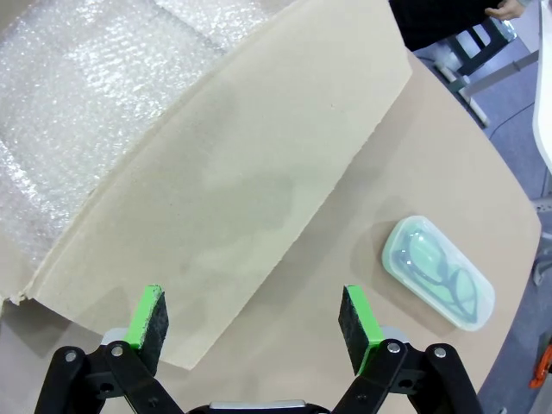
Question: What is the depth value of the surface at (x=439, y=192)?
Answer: 308 millimetres

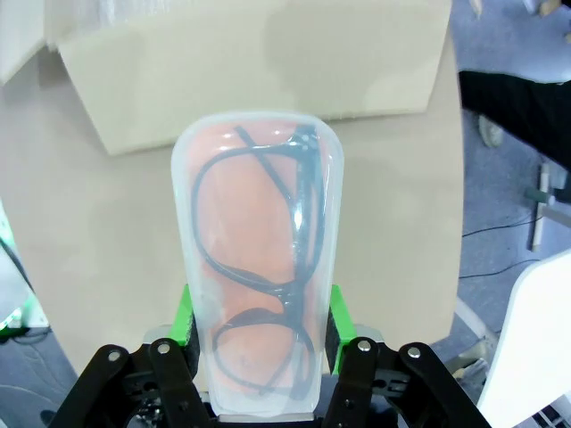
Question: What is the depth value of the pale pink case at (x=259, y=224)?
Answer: 112 millimetres

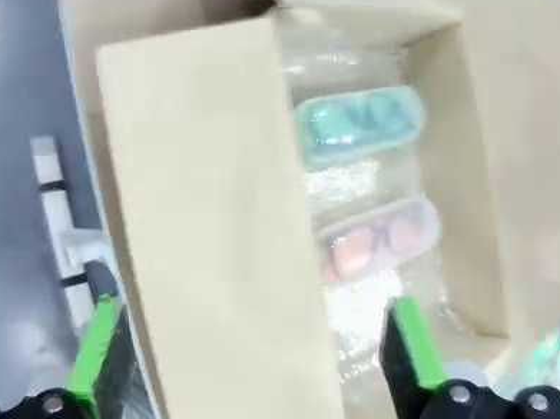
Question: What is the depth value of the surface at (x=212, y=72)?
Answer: 354 millimetres

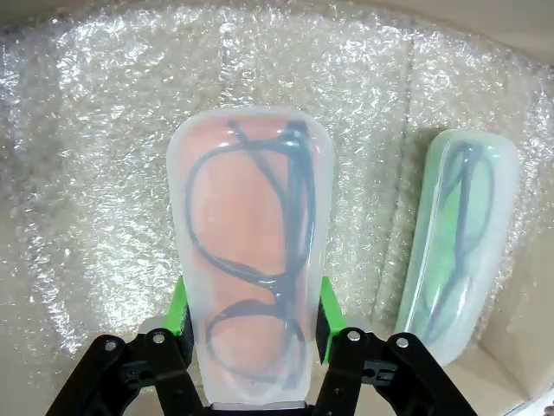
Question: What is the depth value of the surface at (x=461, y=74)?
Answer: 143 millimetres

